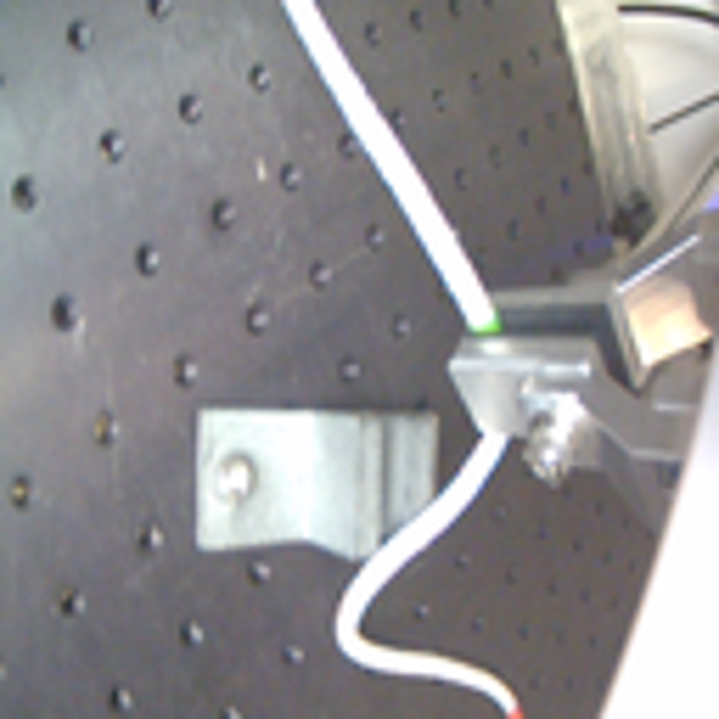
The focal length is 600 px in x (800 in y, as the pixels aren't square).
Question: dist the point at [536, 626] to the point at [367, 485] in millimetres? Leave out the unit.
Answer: 134

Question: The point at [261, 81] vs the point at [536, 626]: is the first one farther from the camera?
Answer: no

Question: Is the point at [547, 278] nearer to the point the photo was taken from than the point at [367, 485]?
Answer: no

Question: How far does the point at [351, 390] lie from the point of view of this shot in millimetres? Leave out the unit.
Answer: 195

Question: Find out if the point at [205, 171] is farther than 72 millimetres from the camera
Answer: yes

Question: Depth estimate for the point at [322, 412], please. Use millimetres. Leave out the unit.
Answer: 180

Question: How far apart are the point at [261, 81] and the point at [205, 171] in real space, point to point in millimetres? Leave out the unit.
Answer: 31

